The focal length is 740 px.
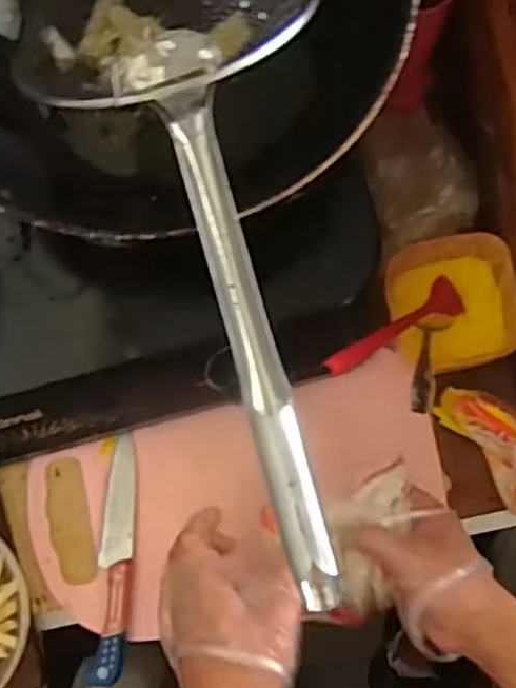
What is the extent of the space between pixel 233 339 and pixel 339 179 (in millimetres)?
206

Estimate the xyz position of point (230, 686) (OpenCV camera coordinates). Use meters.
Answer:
(-0.017, 0.204, 0.422)

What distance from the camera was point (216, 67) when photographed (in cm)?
41.8

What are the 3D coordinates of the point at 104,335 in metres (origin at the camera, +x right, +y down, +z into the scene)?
(-0.141, -0.005, 0.700)

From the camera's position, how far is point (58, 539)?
2.008 feet

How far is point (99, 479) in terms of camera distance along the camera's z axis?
0.619 meters

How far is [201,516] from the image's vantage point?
52.4 cm

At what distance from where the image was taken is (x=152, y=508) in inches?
24.17

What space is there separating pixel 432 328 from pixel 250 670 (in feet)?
1.007

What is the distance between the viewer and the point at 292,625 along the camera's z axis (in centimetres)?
44.7

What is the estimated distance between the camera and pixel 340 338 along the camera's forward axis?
1.885ft

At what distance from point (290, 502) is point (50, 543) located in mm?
310

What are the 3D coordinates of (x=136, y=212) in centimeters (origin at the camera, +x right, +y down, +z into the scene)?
(-8.7, -9.2, 55.5)

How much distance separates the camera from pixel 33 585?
60.4 centimetres

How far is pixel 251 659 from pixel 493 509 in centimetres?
26.7

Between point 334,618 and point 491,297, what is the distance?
28.6cm

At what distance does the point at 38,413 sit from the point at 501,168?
1.282 feet

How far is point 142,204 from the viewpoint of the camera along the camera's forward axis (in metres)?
0.555
